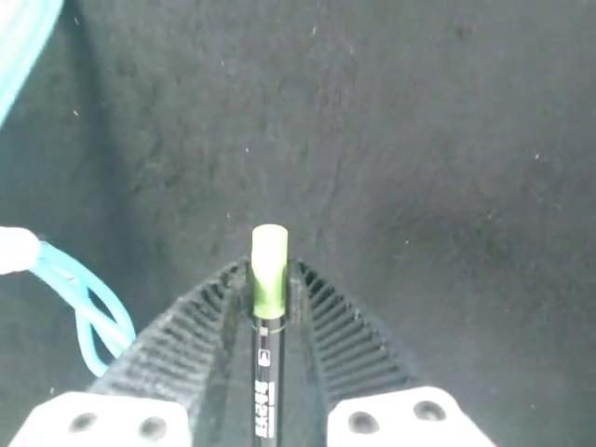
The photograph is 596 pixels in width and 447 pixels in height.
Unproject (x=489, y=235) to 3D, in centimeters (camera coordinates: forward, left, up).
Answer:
(20.3, -9.4, -0.8)

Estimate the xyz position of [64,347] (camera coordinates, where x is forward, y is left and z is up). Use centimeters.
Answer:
(20.9, 11.3, -6.4)

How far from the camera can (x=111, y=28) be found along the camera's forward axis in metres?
0.214

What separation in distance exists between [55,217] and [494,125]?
0.220 meters

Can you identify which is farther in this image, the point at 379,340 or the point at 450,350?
the point at 450,350

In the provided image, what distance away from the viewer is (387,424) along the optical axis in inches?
2.91

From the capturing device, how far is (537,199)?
203mm

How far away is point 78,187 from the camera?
0.211m

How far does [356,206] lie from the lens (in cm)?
20.6

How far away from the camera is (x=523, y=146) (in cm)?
20.4

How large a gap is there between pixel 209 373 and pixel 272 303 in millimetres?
39

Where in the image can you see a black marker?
[265, 373]

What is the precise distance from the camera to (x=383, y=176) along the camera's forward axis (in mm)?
206

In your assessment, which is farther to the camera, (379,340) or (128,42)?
(128,42)

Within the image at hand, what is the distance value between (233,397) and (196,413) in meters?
0.134

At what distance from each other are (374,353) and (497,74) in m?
0.172

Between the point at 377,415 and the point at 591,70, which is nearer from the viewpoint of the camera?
the point at 377,415

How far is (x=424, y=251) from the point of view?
0.204 metres
